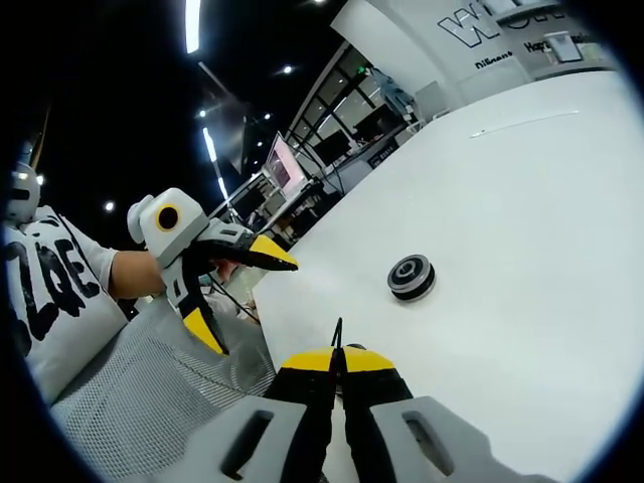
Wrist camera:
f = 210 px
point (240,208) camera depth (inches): 122.7
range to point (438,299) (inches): 6.1
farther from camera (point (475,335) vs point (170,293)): point (170,293)
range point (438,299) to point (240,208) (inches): 133.4
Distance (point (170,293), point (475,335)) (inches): 10.3
